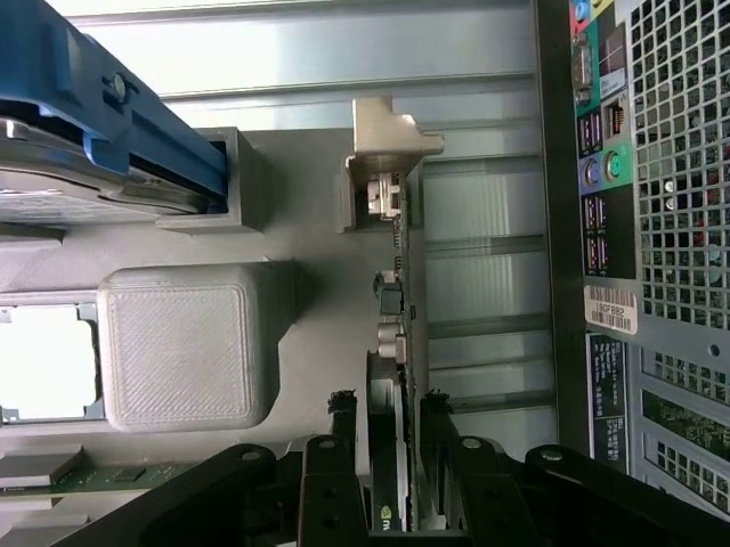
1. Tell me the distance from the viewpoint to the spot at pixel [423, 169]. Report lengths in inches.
8.5 in
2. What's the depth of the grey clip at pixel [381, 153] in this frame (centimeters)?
9.5 cm
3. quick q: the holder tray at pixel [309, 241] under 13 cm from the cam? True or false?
false
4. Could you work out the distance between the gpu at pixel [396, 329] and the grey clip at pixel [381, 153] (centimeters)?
6.8 cm
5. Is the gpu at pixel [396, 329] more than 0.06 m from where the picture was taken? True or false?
true
